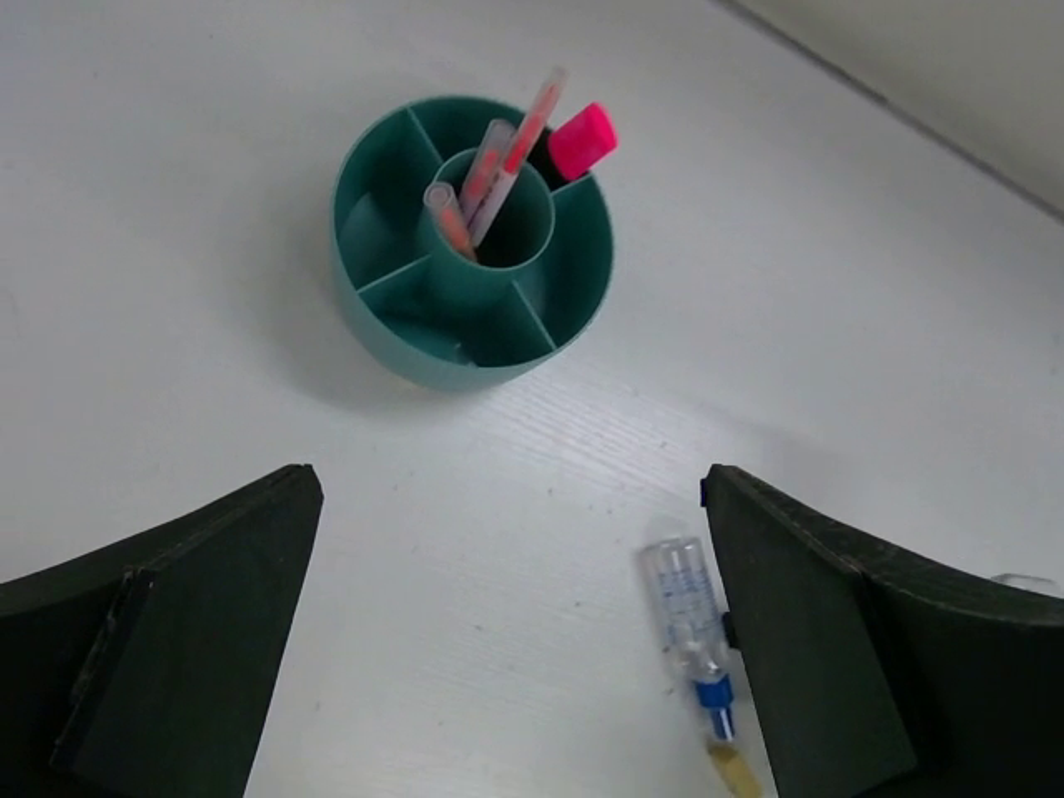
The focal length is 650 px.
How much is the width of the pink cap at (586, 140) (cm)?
2.4 cm.

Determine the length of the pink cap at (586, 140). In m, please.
0.036 m.

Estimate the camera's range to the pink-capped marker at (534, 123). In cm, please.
29.8 cm.

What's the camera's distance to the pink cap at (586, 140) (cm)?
33.1 cm.

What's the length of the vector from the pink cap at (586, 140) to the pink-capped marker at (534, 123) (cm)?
4.3 cm.

